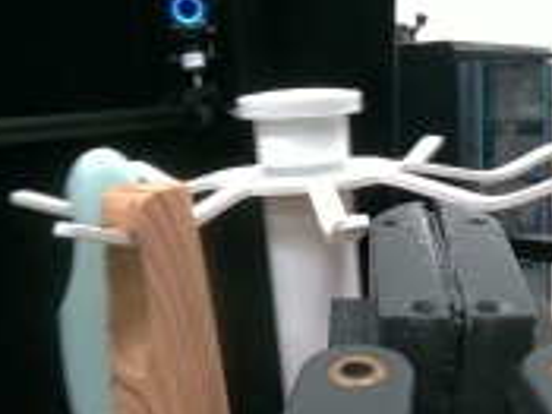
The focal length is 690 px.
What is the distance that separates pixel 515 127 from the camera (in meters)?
1.734

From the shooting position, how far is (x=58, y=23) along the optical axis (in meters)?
1.231

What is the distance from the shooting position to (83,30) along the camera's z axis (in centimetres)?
126.5

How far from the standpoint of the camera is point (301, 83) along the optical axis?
142.0 cm

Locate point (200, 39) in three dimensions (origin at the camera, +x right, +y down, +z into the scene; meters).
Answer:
(-0.136, -0.317, 1.364)

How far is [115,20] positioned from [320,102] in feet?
4.061

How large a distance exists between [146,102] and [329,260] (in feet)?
4.134

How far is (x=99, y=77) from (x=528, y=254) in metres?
0.811

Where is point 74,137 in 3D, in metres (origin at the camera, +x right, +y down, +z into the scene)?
(-0.333, -0.115, 1.240)

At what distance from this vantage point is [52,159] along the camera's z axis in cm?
122.0

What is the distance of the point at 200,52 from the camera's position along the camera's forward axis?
1.366 metres

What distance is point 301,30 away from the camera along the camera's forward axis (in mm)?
1401

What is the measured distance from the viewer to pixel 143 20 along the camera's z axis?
1342 mm

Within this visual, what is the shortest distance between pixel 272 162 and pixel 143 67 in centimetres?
125.2

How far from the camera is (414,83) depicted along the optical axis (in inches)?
55.77

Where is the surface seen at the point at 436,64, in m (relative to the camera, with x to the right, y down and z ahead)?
(0.334, -0.293, 1.396)

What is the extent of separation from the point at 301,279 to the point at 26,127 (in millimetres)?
1098
